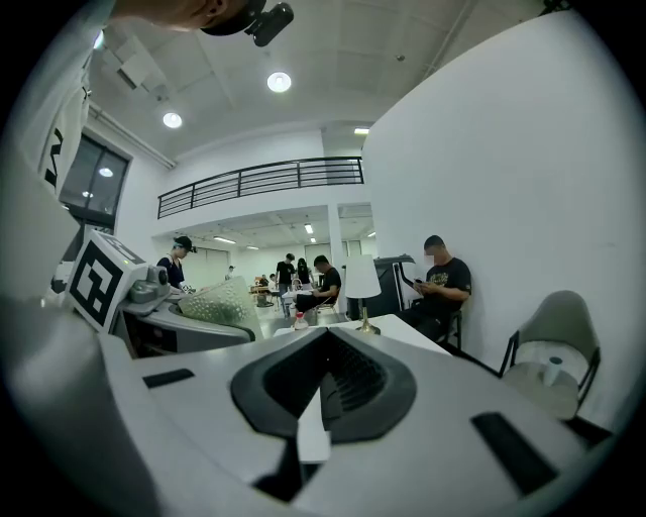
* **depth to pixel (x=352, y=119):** 342.1 cm.
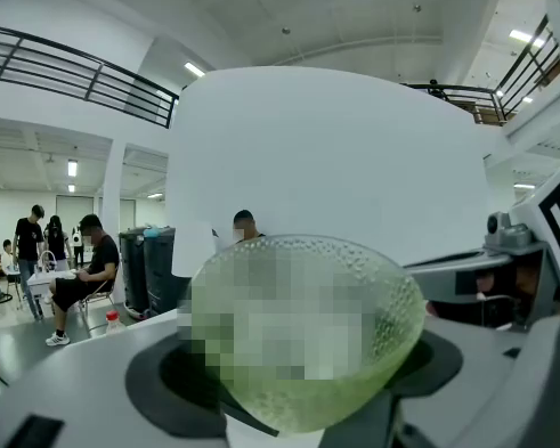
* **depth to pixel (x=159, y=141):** 252.3 cm.
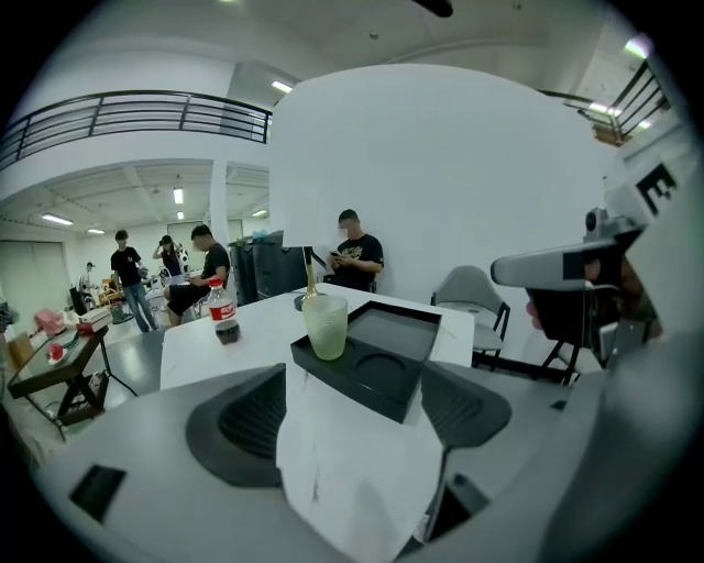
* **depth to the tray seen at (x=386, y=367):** 26.8 cm.
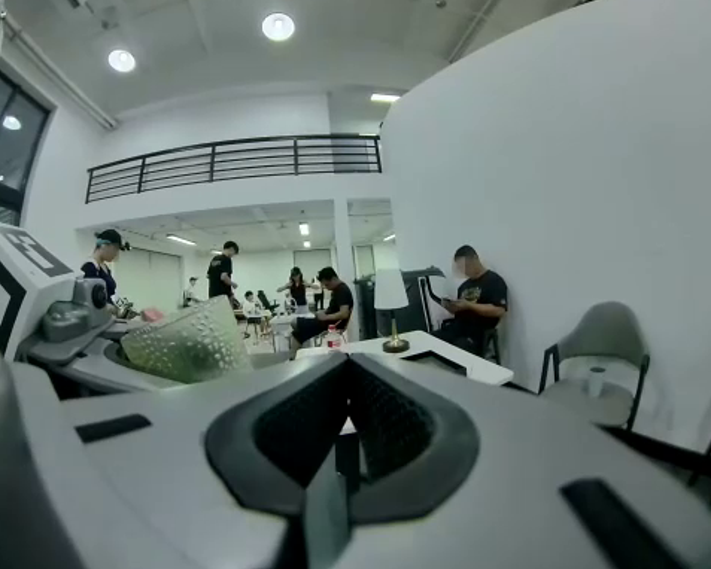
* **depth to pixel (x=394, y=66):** 352.5 cm.
